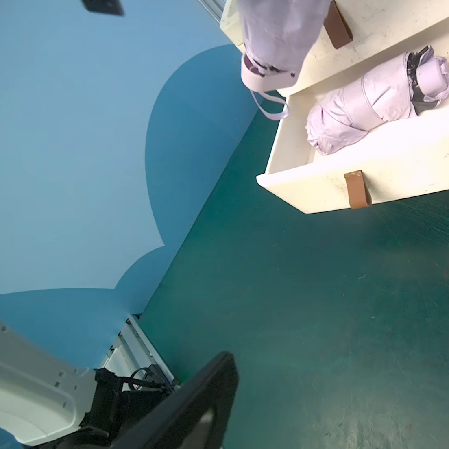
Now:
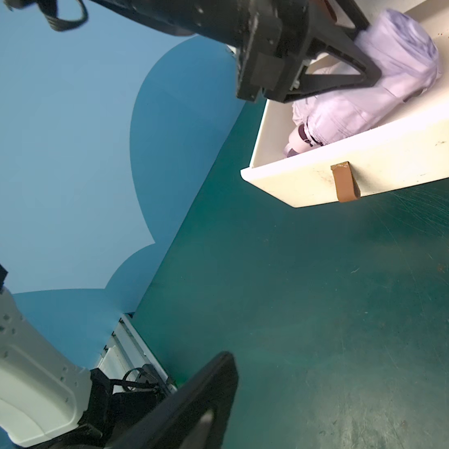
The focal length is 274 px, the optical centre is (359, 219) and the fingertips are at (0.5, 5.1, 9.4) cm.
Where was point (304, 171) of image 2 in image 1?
[318, 178]
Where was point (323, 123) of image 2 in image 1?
[338, 133]
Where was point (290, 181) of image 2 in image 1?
[304, 187]
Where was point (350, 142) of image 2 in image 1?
[363, 152]
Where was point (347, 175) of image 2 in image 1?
[359, 183]
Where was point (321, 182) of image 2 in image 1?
[334, 189]
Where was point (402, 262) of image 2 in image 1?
[409, 269]
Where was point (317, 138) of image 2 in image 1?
[330, 147]
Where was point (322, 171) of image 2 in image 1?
[336, 178]
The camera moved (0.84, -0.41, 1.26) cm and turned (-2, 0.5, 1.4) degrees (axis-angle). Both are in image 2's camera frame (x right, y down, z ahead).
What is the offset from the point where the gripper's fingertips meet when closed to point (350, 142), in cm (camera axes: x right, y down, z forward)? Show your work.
In image 1: (363, 152)
Lens distortion: small
Without the rotation = (363, 152) rotated by (2, -0.5, -1.4) degrees = (359, 142)
Shift in x = 359 - 350 = 9 px, too small to triangulate
Estimated depth ~ 24.1 cm
Right of the camera ~ -0.8 cm
Down from the camera ~ -6.3 cm
From the fingertips = (right, down, depth) - fingertips = (-0.8, -6.3, 24.1) - (0.5, 5.1, 9.4) = (-1.3, -11.4, 14.7) cm
Between the fingers? no
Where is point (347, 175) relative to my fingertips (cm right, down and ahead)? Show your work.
In image 1: (359, 183)
Lens distortion: small
Without the rotation = (359, 183) rotated by (2, -0.5, -1.4) degrees = (356, 173)
Shift in x = 356 - 347 = 9 px, too small to triangulate
Estimated depth ~ 25.3 cm
Right of the camera ~ -1.2 cm
Down from the camera ~ -3.8 cm
From the fingertips = (right, down, depth) - fingertips = (-1.2, -3.8, 25.3) - (0.5, 5.1, 9.4) = (-1.7, -8.9, 15.9) cm
Between the fingers? no
